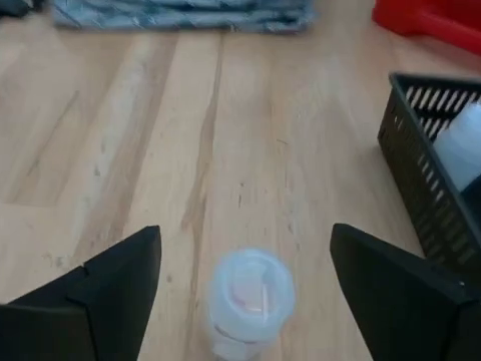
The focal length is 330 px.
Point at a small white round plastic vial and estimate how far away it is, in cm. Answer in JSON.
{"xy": [251, 297], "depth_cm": 12.2}
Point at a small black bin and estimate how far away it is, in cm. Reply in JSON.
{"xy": [458, 220], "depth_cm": 16.4}
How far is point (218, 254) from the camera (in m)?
0.196
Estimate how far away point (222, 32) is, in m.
0.355
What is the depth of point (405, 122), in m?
0.210
